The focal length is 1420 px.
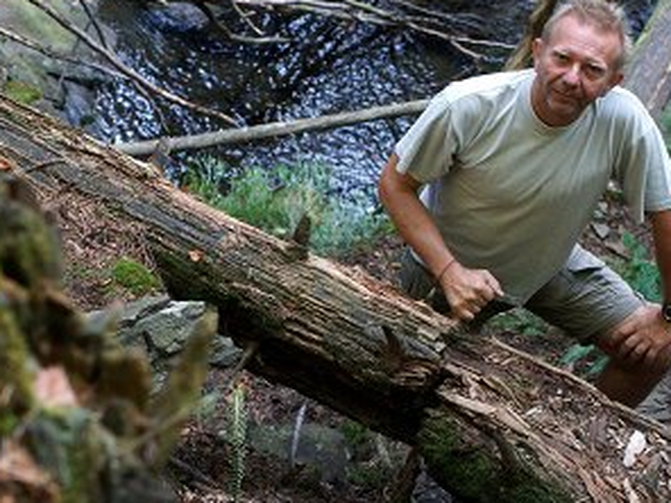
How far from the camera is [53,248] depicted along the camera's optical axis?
173cm

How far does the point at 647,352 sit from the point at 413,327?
1258mm

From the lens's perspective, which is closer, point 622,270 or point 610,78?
point 610,78

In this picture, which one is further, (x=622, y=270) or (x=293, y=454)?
(x=622, y=270)

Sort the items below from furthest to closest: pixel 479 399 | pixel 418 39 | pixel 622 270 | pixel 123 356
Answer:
1. pixel 418 39
2. pixel 622 270
3. pixel 479 399
4. pixel 123 356

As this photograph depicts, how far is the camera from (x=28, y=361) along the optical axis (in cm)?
164

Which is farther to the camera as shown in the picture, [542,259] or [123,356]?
[542,259]

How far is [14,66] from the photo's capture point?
1111 centimetres

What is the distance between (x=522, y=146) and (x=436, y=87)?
7.68 meters

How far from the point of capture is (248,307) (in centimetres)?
530

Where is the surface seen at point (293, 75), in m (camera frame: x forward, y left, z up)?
(13.21, 0.39, 1.63)

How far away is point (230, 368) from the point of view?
536 centimetres

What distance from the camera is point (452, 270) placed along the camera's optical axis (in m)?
5.34

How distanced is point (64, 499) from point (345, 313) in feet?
12.1

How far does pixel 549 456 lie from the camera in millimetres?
5218

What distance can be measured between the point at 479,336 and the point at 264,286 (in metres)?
0.87

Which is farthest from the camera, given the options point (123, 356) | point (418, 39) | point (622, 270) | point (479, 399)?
point (418, 39)

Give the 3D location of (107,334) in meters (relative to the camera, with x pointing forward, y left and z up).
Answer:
(1.76, 0.28, -0.10)

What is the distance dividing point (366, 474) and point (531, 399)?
977 mm

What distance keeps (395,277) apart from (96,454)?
646cm

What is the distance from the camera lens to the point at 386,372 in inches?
203

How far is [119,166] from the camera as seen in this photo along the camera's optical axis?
562cm

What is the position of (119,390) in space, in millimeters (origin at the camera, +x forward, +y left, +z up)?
(1725, 265, -171)
